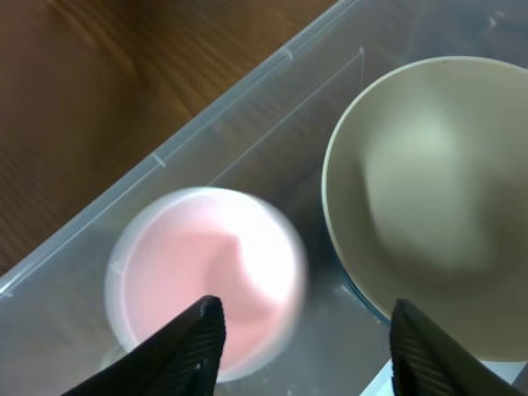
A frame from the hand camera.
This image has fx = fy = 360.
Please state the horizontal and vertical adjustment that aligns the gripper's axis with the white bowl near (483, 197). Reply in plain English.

It's 0.129 metres to the right and 0.036 metres down in the gripper's frame.

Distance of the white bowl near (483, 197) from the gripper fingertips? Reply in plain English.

I'd put it at 0.210 metres.

